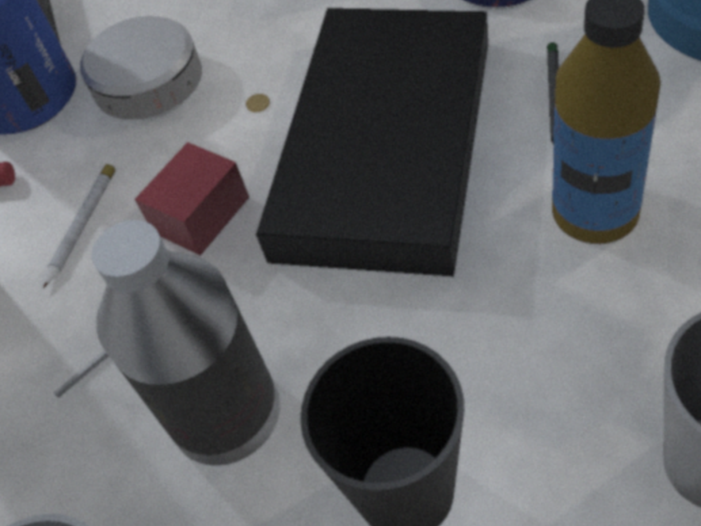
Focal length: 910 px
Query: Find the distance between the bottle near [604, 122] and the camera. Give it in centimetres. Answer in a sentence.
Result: The camera sees the bottle near [604, 122] at a depth of 47.5 centimetres.
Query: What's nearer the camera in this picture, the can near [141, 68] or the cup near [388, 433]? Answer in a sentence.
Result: Of the can near [141, 68] and the cup near [388, 433], the lower depth value goes to the cup.
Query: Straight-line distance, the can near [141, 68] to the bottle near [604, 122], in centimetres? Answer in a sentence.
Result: The direct distance between the can near [141, 68] and the bottle near [604, 122] works out to 35.5 centimetres.
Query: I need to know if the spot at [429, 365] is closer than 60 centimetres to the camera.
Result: yep
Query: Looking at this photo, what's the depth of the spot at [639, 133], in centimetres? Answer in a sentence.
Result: The photo places the spot at [639, 133] at a depth of 48.6 centimetres.
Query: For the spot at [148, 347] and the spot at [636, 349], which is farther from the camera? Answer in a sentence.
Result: Of the spot at [148, 347] and the spot at [636, 349], the more remote from the camera is the spot at [636, 349].
